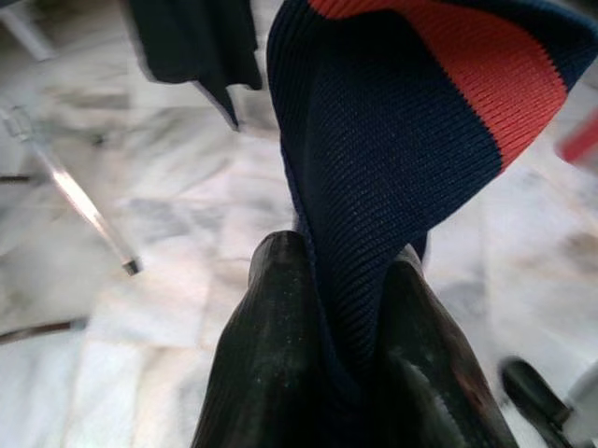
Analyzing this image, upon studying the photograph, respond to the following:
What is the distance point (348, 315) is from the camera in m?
0.060

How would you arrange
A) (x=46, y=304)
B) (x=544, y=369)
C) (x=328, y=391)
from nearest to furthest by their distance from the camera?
(x=328, y=391), (x=544, y=369), (x=46, y=304)

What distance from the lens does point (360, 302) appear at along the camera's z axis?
0.193 ft

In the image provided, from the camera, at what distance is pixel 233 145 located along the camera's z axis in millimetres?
986

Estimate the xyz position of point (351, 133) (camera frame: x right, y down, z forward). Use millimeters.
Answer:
(8, -15, 62)

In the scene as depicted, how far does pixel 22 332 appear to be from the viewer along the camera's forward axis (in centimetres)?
73.7

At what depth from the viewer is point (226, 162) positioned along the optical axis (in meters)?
0.965

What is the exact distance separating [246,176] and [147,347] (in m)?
0.447

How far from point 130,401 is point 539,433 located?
0.764 m

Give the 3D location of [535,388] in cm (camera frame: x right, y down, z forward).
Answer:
(40.8, 28.8, 65.8)

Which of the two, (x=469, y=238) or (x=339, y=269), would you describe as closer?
(x=339, y=269)

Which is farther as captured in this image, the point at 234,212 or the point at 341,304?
the point at 234,212

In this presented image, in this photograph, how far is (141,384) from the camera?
0.761m

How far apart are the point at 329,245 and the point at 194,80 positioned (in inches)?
26.74

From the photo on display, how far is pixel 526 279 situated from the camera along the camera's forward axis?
0.789m

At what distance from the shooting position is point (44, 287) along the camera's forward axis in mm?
865

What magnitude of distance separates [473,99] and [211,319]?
805mm

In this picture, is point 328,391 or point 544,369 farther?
point 544,369

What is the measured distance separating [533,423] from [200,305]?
66.4cm

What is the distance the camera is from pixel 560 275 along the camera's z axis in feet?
2.589

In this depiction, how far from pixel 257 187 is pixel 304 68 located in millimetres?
864

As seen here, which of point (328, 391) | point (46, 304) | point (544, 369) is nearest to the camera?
point (328, 391)

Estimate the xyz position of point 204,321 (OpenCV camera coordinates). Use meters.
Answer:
(-0.210, 0.207, 0.800)
